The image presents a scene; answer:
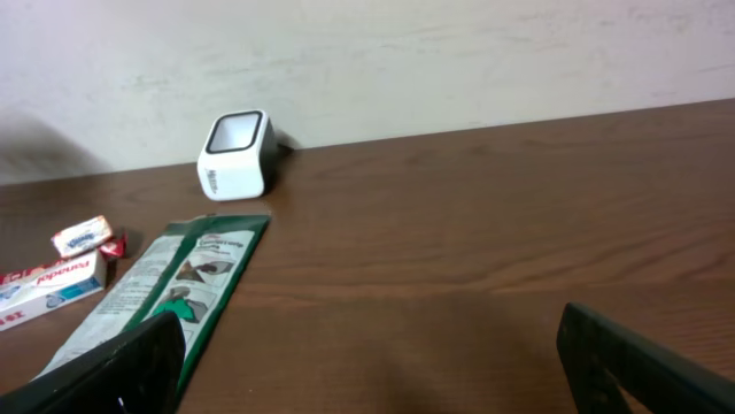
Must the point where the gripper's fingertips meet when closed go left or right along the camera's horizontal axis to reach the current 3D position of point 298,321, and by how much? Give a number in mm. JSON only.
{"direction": "left", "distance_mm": 56}

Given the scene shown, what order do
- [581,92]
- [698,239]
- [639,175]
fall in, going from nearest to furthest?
[698,239], [639,175], [581,92]

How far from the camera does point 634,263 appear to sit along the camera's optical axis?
30.9cm

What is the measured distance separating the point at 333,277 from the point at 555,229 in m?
0.220

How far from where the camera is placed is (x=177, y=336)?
0.092 meters

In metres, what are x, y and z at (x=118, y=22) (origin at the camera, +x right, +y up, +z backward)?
(-0.362, 0.269, -0.544)

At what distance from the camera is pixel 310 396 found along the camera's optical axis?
0.257 meters

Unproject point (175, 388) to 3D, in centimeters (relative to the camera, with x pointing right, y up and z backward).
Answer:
(-4.7, -4.5, -9.1)

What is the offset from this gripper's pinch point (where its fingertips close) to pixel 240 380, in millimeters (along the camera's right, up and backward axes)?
(-92, -95, -181)

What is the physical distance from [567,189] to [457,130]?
0.726 ft

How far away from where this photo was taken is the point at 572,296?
0.292 m

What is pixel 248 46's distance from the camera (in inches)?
21.64

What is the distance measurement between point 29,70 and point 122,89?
0.147 meters

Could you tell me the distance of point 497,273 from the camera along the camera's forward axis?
32.6 cm

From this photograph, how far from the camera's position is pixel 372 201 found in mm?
457

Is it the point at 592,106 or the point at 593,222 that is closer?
the point at 593,222

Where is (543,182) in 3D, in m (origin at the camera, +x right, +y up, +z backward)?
(0.210, 0.027, -0.434)

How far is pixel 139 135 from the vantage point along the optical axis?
64.0 cm

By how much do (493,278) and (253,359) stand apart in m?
0.208

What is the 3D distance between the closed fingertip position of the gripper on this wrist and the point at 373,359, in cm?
19.5

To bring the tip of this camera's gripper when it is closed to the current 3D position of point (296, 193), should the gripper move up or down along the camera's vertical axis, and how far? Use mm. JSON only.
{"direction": "up", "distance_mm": 50}

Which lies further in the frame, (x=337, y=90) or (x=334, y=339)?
(x=337, y=90)

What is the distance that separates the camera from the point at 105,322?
0.334m

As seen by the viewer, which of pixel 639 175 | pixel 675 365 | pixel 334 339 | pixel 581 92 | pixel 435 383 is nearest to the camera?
pixel 675 365

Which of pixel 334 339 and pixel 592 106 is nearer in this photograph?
pixel 334 339

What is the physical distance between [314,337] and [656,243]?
0.307 meters

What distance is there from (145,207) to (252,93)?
0.766 ft
